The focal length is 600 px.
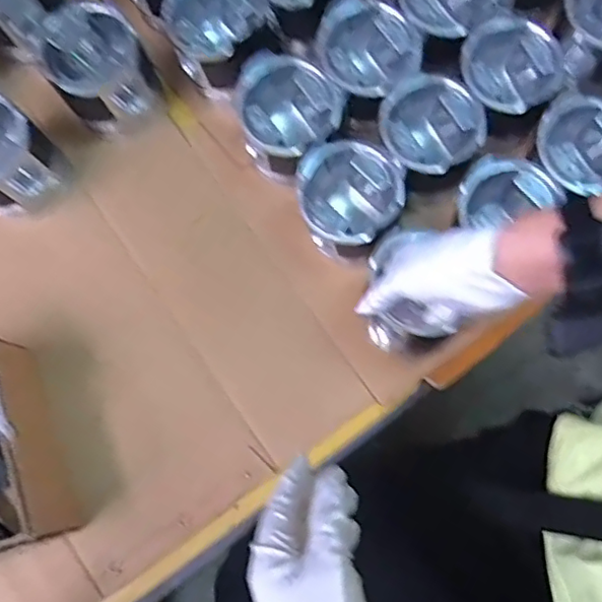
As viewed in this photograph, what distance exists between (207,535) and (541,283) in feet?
1.335

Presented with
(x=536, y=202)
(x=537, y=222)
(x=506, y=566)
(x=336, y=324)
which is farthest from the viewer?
(x=336, y=324)

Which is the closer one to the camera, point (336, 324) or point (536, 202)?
point (536, 202)

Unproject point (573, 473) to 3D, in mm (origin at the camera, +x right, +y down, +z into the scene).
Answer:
(204, 130, 424)

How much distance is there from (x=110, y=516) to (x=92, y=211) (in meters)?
0.322

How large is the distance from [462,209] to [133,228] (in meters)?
0.349

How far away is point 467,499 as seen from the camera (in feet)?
1.540

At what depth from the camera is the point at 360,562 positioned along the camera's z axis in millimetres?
460

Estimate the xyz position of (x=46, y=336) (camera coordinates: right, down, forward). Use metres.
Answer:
(-0.259, 0.040, 0.647)

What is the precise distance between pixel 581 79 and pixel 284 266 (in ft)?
1.206

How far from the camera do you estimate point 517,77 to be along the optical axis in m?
0.620

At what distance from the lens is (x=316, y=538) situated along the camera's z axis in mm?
331

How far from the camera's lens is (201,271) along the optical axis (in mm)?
661

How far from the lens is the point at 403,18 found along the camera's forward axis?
61.6 centimetres

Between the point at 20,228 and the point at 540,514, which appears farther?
the point at 20,228

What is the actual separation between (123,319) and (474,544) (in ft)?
1.372

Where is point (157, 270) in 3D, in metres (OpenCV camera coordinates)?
(-0.150, -0.030, 0.668)

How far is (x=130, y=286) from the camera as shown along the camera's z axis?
665 mm

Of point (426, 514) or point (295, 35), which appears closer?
point (426, 514)

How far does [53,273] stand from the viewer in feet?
2.165

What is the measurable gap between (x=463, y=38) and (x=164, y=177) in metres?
0.338

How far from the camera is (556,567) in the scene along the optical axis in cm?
41.3

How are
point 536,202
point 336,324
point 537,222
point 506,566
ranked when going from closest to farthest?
point 537,222 → point 506,566 → point 536,202 → point 336,324
